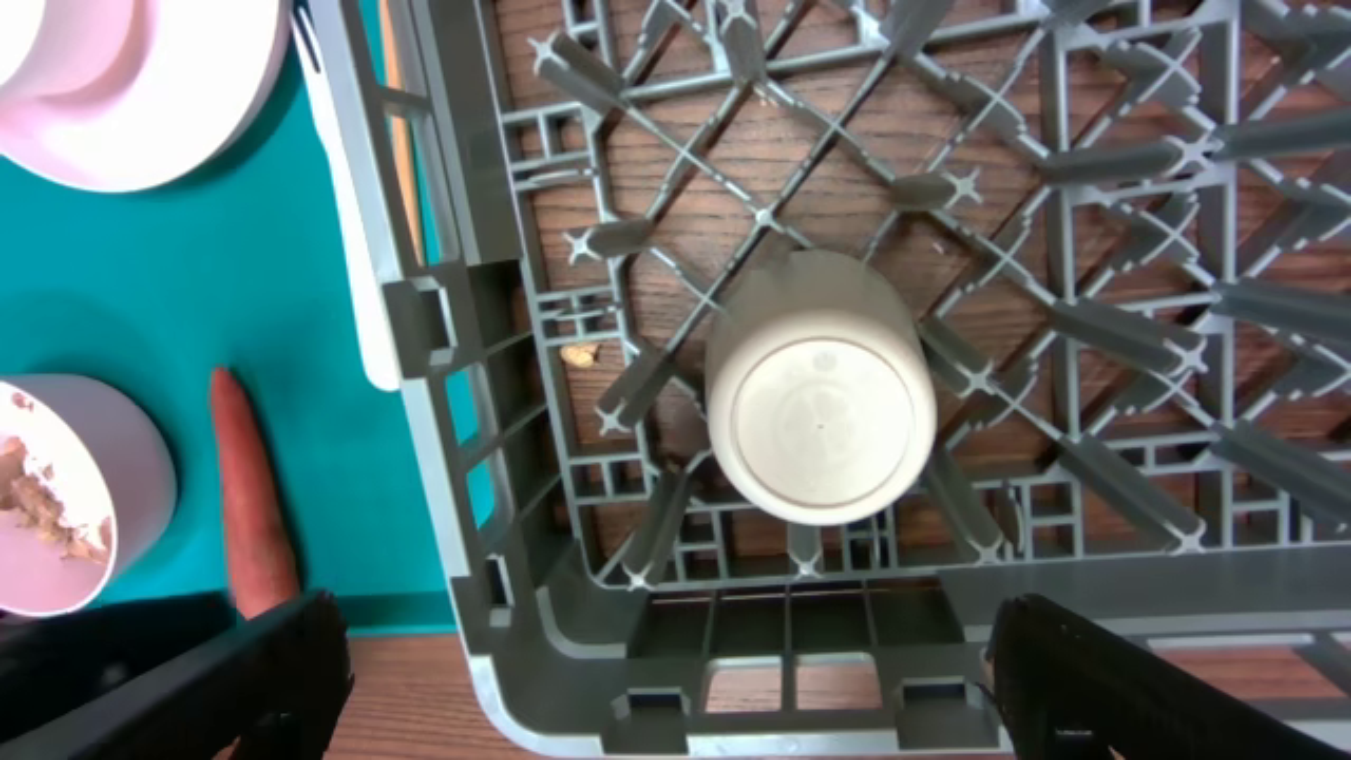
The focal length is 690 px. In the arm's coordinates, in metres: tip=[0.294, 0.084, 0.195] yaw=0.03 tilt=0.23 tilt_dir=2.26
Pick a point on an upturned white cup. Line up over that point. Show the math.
Upturned white cup: at (820, 412)
Going straight down, the gripper lands at: (716, 434)
Gap right in the image ≈ 0.025 m
Gap up in the image ≈ 0.007 m
Image right, in the arm's axes = (cos(yaw), sin(yaw)) = (cos(0.03), sin(0.03)) = (1.000, 0.030)
Image up, in the arm's axes = (-sin(yaw), cos(yaw)) = (-0.030, 1.000)
Move = gap right × image right + gap up × image up = 0.025 × (1.000, 0.030) + 0.007 × (-0.030, 1.000) = (0.025, 0.008) m
Goal = tip + move = (0.294, 0.084) + (0.025, 0.008) = (0.319, 0.092) m
Length of the move = √(0.025² + 0.008²) = 0.026 m
Lined up before the move (within 0.02 m)? 0.026 ≥ 0.02, so no
